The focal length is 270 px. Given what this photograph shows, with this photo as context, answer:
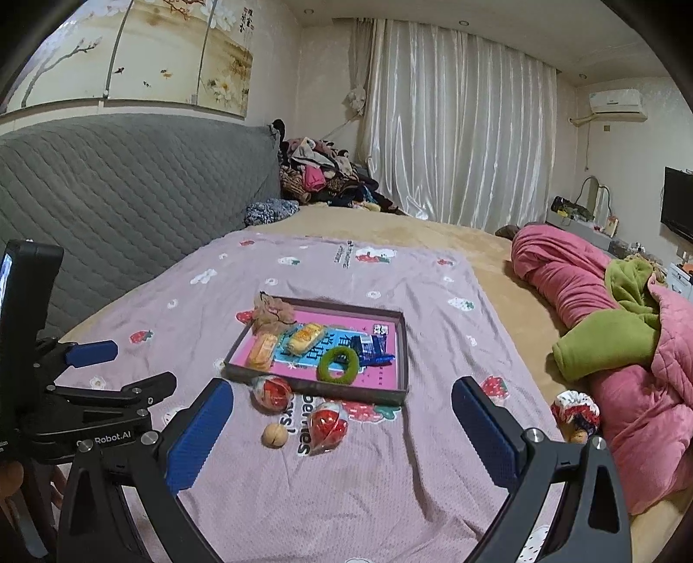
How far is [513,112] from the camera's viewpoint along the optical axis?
185.6 centimetres

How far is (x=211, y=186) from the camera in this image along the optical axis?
1.015m

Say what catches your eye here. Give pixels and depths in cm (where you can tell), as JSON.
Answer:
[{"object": "small patterned scrunchie", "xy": [575, 409]}, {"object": "walnut", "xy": [274, 434], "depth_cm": 30.7}, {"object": "green hair ring", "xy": [338, 364]}, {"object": "shallow pink-lined tray", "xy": [401, 348], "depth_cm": 49.9}]

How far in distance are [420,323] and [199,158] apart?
3.594 ft

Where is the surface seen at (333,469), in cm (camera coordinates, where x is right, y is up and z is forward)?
(-1.4, -20.7, 28.4)

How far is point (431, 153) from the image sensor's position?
222.3 cm

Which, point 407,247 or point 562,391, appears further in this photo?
point 407,247

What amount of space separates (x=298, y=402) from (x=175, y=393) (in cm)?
20.7

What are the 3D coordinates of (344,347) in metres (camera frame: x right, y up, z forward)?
(0.000, -0.078, 0.466)

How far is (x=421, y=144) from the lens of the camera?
86.21 inches

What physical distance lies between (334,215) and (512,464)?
158.5 cm

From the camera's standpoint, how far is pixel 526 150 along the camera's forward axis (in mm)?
2054

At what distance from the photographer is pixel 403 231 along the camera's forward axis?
1.305 metres

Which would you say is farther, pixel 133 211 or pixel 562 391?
pixel 133 211

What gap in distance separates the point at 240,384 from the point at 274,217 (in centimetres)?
112.3

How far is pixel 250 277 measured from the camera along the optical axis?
716 millimetres

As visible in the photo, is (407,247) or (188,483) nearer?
(188,483)

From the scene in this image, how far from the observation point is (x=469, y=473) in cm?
26.9
